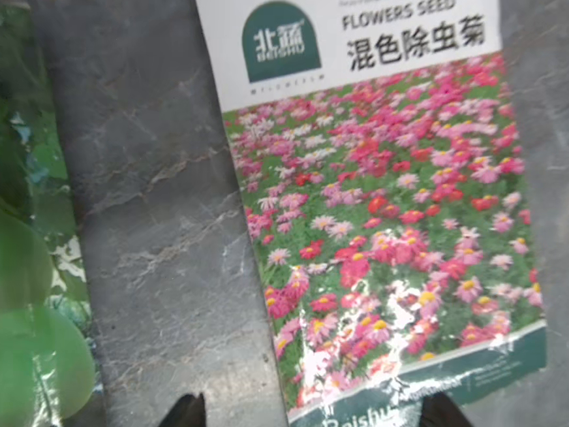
1. i need the depth for the point at (231,240)
In cm, please. Reply in plain English.
Along the camera's viewing axis, the point at (231,240) is 15.3 cm out.
2. depth of the point at (387,136)
In cm, please. Reply in plain English.
The range from the camera to the point at (387,136) is 15.5 cm.
3. Estimate how far from the lens the point at (308,83) is. In cm, please. Reply in plain English.
Along the camera's viewing axis, the point at (308,83) is 14.5 cm out.
